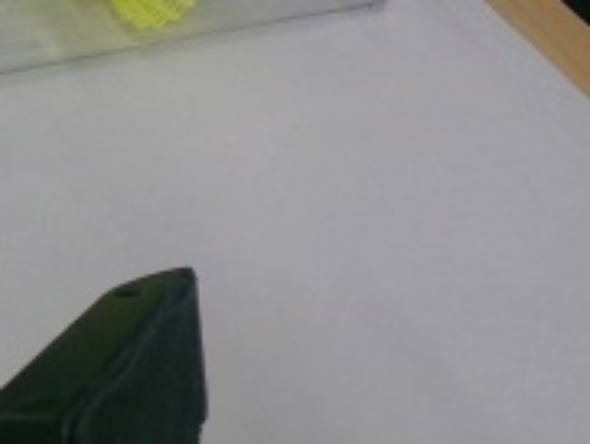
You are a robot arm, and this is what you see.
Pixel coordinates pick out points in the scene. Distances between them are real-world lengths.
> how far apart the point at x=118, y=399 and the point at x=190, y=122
252 millimetres
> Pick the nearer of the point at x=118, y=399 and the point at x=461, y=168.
The point at x=118, y=399
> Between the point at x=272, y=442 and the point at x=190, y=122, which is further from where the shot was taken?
The point at x=190, y=122
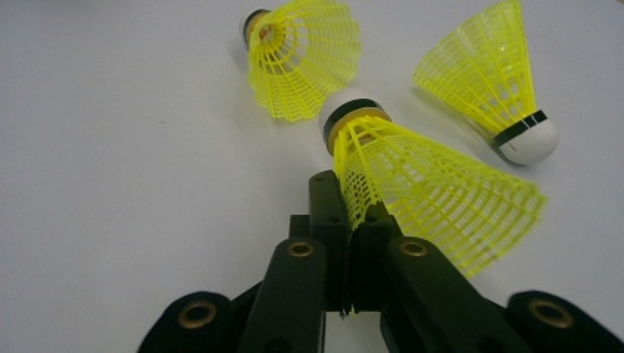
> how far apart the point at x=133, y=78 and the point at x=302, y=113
104 millimetres
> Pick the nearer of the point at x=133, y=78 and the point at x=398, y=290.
The point at x=398, y=290
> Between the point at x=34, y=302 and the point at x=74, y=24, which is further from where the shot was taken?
The point at x=74, y=24
